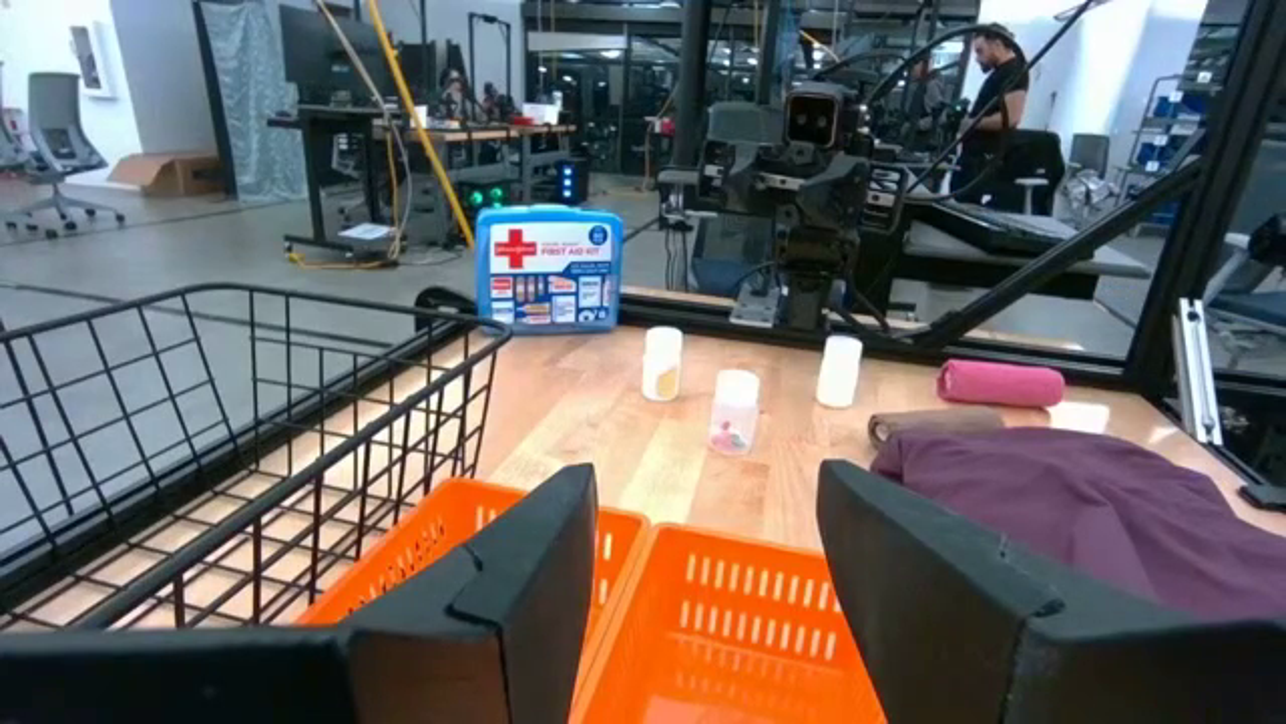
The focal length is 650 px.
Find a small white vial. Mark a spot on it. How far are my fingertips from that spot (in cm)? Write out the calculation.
Where the fingertips would meet: pixel (709, 482), depth ≈ 11.0 cm
Small white vial: pixel (840, 358), depth ≈ 59.0 cm
Forward = object depth − fingertip depth = 59.0 − 11.0 = 48.0 cm
Right of the fingertips ≈ 16.4 cm
Down from the fingertips ≈ -2.7 cm
Distance = √(forward² + right² + down²) = √(48.0² + 16.4² + (-2.7)²) = 50.8 cm
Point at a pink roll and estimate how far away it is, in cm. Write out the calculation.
Pixel: (985, 383)
Edges: (939, 379), (1064, 389)
Size in the image = √((1064 − 939)² + (389 − 379)²) = 125 px
True size ≈ 11.6 cm
Depth = focal length × true size / size in the image = 650 × 11.6 / 125 = 60.3 cm
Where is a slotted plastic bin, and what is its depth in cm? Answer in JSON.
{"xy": [726, 646], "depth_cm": 31.7}
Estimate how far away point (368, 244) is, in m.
4.226
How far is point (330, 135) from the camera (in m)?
4.068
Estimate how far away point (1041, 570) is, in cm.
6.6
